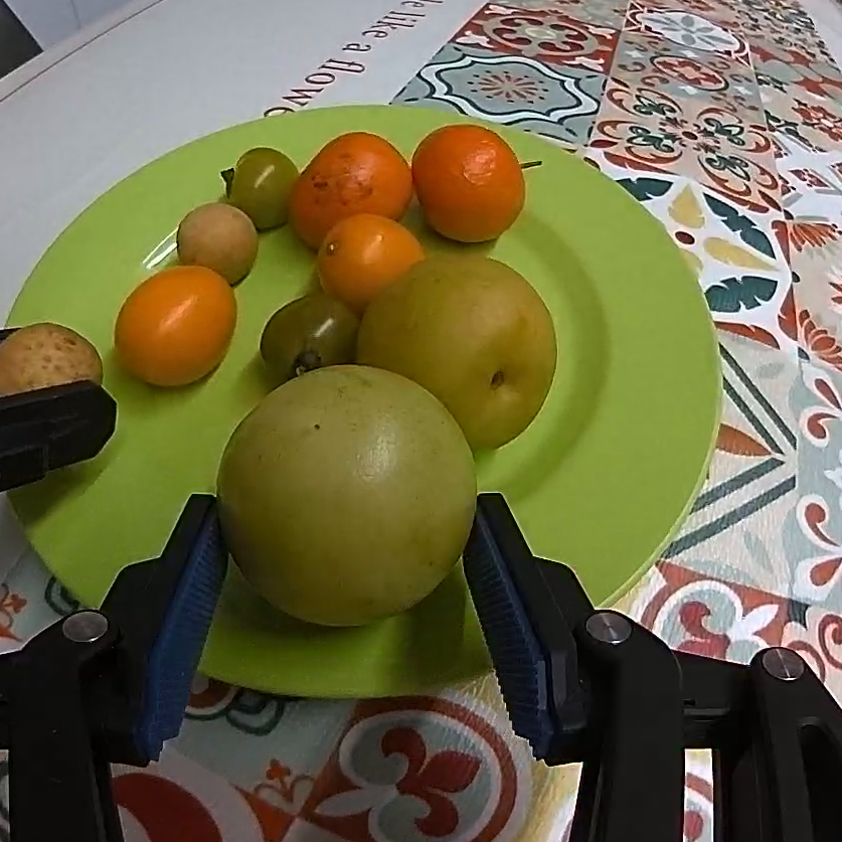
> If x increases rightward in the image, is the image x of the large green pear-like fruit near 349,477 minus the image x of the tan fruit near 42,354 negative or positive?
positive
> A crop window is centered on the tan fruit near 42,354. To re-center it on the large green pear-like fruit near 349,477, which way should it slide, left or right?
right
